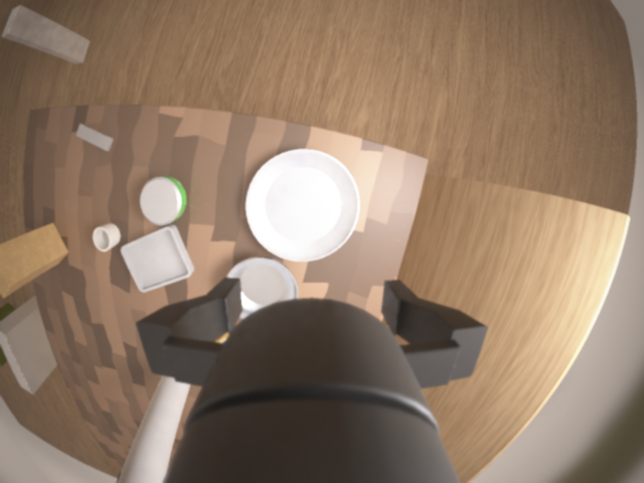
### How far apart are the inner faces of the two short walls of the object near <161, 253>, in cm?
12

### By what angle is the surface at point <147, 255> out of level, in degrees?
0

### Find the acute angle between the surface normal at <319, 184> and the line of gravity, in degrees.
0

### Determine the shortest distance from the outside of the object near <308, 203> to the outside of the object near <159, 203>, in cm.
11

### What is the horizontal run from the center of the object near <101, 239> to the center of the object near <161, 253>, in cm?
12

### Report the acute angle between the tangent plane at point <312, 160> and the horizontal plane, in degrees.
27

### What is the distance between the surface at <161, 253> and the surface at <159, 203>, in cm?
11

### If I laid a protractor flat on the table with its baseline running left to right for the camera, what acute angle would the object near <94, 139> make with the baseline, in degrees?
28

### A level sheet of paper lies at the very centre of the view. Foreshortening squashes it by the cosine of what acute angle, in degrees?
18

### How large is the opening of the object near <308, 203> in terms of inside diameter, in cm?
19

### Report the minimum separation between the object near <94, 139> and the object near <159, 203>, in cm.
13

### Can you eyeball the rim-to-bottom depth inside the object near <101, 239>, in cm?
3

